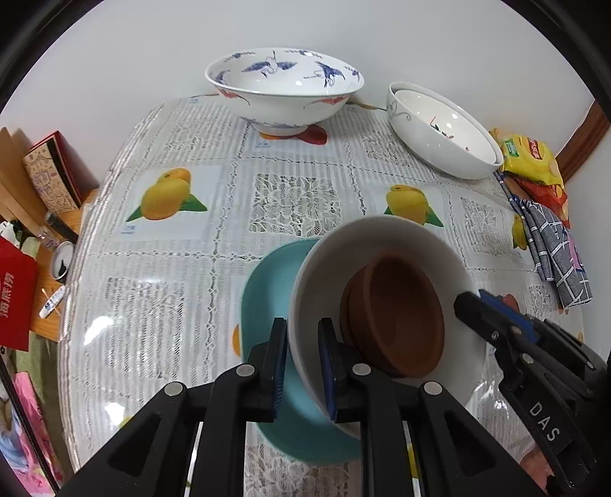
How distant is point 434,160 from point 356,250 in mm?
219

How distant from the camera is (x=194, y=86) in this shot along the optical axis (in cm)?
26.5

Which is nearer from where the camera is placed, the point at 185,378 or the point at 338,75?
the point at 185,378

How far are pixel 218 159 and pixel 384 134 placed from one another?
0.760 ft

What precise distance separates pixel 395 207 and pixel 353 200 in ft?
0.14

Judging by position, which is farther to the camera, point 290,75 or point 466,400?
point 290,75

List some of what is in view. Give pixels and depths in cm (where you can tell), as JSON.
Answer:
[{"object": "white bowl", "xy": [382, 237], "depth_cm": 11.8}, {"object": "teal plate", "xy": [267, 275]}]

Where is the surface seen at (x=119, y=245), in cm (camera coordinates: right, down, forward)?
(-17.1, -2.0, 17.1)

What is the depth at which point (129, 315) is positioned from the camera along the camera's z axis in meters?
0.15

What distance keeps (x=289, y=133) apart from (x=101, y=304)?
10.62 inches

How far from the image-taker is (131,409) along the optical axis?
0.400 feet

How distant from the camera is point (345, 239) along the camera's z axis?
0.372 feet

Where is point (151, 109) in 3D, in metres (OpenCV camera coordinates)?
(-0.259, -0.269, 0.275)

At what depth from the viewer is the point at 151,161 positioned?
21.3cm

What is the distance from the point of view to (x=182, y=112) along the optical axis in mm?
256

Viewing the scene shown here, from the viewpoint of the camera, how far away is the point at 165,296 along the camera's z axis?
0.16 m

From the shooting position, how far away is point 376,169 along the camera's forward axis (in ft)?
0.80

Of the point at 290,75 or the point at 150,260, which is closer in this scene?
the point at 150,260
